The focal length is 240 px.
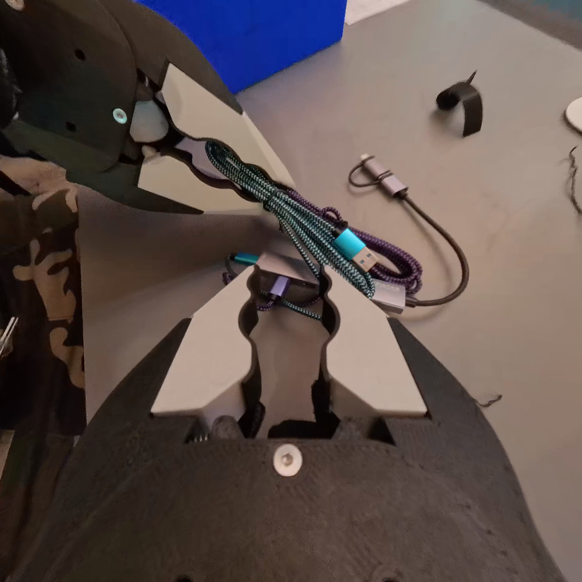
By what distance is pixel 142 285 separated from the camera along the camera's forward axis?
21.1 centimetres

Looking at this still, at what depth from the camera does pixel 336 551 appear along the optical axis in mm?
39

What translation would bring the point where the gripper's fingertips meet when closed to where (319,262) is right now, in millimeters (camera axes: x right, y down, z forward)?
(18, -4, 7)

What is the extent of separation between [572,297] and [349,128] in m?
0.24

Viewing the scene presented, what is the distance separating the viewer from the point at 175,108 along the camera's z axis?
131 millimetres

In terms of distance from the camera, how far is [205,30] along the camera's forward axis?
0.805ft

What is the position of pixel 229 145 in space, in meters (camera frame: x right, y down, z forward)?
(-0.038, -0.090, 0.151)

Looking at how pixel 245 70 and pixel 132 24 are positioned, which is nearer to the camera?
pixel 132 24

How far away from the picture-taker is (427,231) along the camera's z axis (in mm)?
202

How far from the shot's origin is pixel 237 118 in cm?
14.4

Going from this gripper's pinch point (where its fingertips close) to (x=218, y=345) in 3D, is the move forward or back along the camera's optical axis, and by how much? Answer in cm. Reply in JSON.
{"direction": "back", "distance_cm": 7.2}

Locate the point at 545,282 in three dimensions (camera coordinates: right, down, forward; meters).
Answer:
(0.181, -0.006, 0.174)

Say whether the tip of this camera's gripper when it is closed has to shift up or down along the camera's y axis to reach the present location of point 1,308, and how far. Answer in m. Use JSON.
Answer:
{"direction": "down", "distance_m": 0.032}

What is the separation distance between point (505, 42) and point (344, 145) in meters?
0.25

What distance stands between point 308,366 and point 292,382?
1.5 cm

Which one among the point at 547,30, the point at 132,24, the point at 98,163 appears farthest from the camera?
the point at 547,30

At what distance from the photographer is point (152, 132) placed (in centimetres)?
14.9

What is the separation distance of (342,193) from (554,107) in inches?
9.14

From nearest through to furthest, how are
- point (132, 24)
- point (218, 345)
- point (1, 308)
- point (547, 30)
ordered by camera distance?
point (218, 345), point (132, 24), point (1, 308), point (547, 30)

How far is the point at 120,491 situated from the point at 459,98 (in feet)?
1.13

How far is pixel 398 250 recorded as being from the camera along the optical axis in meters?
0.17

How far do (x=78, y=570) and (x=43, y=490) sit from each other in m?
0.24

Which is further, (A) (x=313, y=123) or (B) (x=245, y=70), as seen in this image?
(B) (x=245, y=70)

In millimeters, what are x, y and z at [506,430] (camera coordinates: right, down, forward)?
(126, 81, 143)

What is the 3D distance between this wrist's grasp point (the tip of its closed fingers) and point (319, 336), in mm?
57

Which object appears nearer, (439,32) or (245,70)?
(245,70)

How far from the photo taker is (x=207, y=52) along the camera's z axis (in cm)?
26.0
